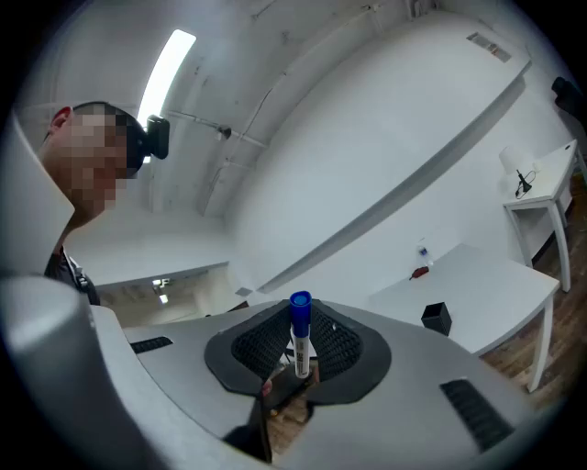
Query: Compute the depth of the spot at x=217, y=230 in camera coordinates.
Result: 1888 mm.
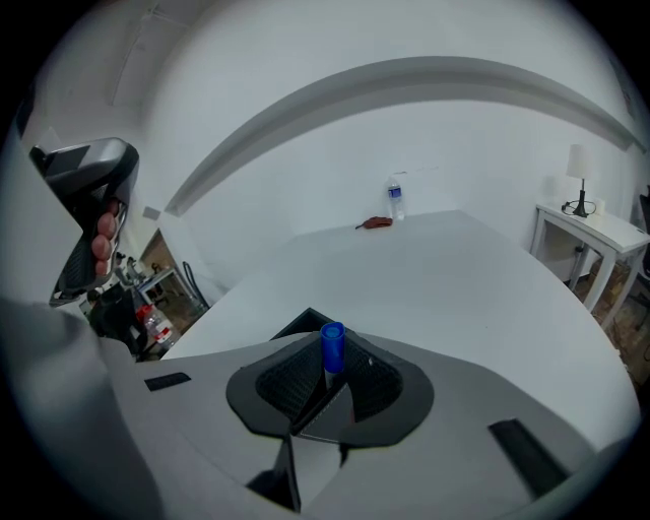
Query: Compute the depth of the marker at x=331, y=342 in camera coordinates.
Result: 99 mm.
